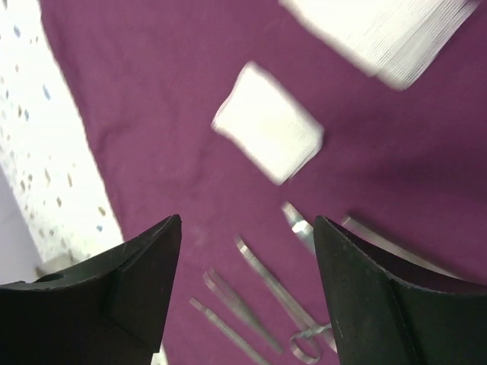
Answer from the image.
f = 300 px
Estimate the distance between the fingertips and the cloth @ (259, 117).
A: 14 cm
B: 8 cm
B
